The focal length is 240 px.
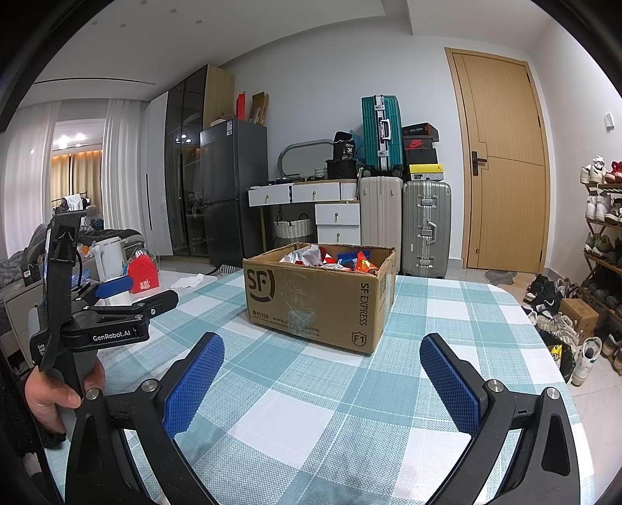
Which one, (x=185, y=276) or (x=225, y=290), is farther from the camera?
(x=185, y=276)

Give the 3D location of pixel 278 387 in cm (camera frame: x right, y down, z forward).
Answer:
(-5.2, 14.6, 26.4)

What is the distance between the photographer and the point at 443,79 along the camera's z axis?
66.54 inches

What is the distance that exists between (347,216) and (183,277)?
4.534ft

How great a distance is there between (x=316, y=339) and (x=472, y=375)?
289mm

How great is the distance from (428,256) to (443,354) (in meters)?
1.861

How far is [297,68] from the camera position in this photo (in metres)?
2.133

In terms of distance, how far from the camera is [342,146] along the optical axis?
6.093 feet

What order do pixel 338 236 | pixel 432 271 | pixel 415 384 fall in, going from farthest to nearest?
pixel 338 236 → pixel 432 271 → pixel 415 384

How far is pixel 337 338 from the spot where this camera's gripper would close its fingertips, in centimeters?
20.7

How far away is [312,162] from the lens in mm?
2418

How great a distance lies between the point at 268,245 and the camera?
260.8 centimetres

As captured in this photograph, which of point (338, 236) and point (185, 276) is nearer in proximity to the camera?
point (185, 276)

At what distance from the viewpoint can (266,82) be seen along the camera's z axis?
2.318m

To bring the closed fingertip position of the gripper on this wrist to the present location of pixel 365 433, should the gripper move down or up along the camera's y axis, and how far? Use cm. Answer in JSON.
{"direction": "down", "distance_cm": 12.6}

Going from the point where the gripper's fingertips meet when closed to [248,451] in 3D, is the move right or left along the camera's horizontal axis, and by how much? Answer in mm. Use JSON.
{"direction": "left", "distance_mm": 71}

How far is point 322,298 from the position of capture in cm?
32.0

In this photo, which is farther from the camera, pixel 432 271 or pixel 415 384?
pixel 432 271

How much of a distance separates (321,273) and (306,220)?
1.954m

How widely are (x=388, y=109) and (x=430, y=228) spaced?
106.6 cm

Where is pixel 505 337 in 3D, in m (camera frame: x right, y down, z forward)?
(0.309, 0.116, 0.302)

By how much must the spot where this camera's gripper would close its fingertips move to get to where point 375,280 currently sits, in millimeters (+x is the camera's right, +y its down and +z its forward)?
(63, -22, 151)

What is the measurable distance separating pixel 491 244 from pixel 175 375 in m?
2.792

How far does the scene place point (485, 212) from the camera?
80.18 inches

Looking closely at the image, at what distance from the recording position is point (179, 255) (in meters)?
3.124

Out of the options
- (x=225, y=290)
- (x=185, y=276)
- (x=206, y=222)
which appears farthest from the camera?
(x=206, y=222)

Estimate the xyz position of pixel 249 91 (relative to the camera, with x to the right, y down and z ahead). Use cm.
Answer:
(-96.5, -235.6, 242.9)
